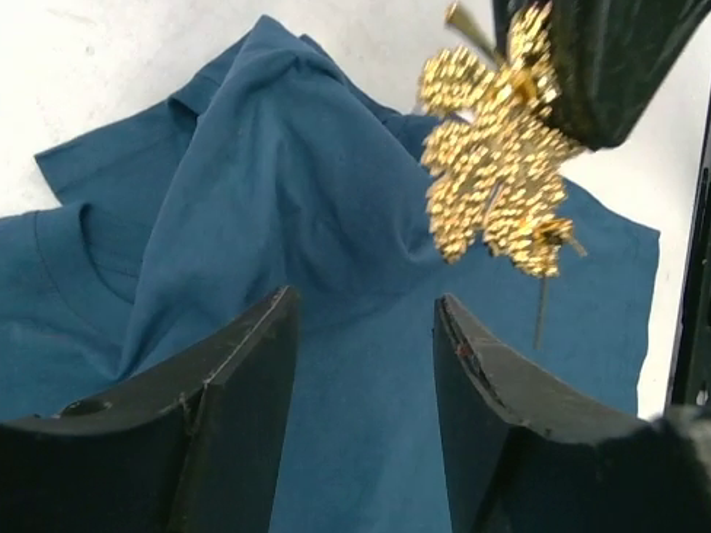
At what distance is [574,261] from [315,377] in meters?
0.204

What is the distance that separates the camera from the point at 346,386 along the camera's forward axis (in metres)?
0.306

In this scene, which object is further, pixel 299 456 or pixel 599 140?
pixel 299 456

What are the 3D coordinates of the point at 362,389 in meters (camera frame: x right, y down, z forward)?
(0.004, 0.065, 0.308)

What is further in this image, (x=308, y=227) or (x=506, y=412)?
(x=308, y=227)

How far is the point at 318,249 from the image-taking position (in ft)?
0.919

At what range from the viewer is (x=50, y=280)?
267 mm

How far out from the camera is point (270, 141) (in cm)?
24.9

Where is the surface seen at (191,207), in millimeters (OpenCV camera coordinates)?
(-66, -24, 235)

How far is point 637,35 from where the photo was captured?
0.082m

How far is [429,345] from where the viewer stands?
330mm

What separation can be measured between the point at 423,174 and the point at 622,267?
21.2 cm

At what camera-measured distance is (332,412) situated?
0.299 m

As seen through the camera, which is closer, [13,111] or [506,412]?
[506,412]

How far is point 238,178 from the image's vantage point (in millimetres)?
241

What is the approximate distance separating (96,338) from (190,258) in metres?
0.069

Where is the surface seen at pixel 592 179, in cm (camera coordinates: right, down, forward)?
(18.0, -6.6, 42.4)

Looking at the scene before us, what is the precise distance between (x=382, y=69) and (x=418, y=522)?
278 millimetres

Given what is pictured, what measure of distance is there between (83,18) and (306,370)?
22.9 cm

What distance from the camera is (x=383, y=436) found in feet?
1.001

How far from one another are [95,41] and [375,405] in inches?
9.87

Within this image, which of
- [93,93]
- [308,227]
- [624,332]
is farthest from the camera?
[624,332]

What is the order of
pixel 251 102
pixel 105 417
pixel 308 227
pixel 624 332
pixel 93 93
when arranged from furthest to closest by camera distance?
1. pixel 624 332
2. pixel 93 93
3. pixel 308 227
4. pixel 251 102
5. pixel 105 417
